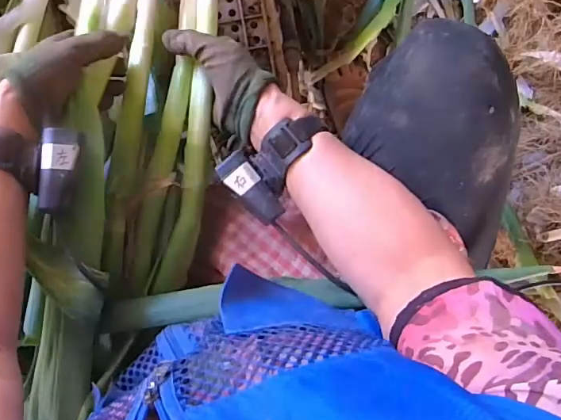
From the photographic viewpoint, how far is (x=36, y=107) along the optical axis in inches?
14.39

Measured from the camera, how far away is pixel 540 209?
696 mm

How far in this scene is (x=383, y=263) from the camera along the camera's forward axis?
363 millimetres

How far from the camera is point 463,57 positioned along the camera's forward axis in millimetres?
353

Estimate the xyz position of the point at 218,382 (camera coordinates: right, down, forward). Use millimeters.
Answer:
(-31, 99, 266)

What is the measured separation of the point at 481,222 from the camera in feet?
1.30

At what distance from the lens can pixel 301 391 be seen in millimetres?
243

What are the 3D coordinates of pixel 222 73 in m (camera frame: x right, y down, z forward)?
(-0.052, -0.126, 0.437)

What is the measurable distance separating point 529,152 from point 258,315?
60.3 cm

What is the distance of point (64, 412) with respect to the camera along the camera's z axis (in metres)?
0.37

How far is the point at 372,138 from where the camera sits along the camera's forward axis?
415 millimetres

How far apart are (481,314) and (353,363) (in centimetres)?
8.4

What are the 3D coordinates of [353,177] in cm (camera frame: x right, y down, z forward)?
(5.9, -2.5, 39.2)

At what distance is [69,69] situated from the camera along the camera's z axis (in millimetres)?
380
